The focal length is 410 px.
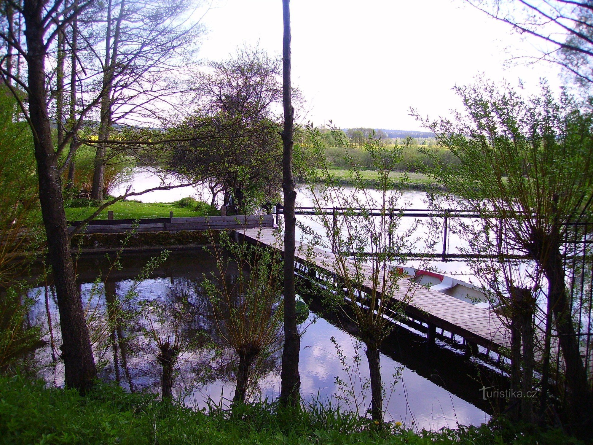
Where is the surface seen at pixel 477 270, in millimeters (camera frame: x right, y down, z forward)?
(1561, 412, 3539)

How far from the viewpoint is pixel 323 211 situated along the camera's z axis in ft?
15.4

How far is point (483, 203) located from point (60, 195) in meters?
3.80

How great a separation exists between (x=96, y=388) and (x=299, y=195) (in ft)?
47.3

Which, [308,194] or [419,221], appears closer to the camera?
[419,221]

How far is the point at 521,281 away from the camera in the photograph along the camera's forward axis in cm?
336

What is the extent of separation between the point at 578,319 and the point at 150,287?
27.6 ft

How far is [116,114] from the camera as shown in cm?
820

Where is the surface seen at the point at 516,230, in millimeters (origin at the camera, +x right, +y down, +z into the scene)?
(1749, 62, 3262)

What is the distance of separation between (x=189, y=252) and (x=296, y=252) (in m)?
5.07

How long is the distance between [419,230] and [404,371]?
9958 mm

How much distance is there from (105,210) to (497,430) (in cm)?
1543

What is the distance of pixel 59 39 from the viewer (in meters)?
4.06

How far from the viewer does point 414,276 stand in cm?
436

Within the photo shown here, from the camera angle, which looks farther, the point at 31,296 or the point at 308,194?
the point at 31,296

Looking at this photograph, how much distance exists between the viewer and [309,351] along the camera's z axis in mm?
6391

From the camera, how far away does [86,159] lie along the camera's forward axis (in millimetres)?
18109

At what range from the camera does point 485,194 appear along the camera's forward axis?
352 centimetres

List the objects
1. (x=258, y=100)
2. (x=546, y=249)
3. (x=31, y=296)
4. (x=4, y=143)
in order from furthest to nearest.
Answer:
(x=258, y=100), (x=31, y=296), (x=4, y=143), (x=546, y=249)

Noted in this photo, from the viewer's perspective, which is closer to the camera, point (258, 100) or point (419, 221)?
point (419, 221)

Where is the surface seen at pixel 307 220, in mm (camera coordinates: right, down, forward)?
(394, -72, 15398)

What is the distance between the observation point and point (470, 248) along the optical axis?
12.8 feet

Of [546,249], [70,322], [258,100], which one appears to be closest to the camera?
[546,249]
